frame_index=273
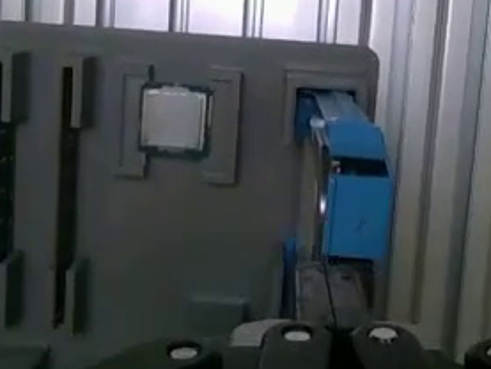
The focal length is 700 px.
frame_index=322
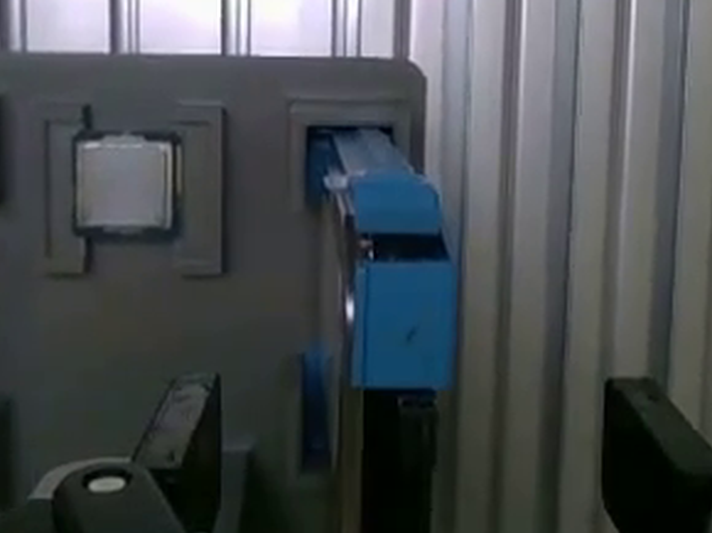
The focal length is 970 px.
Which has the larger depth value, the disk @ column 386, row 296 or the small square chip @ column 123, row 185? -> Farther: the small square chip
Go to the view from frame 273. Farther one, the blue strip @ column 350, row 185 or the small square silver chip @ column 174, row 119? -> My answer is the small square silver chip.
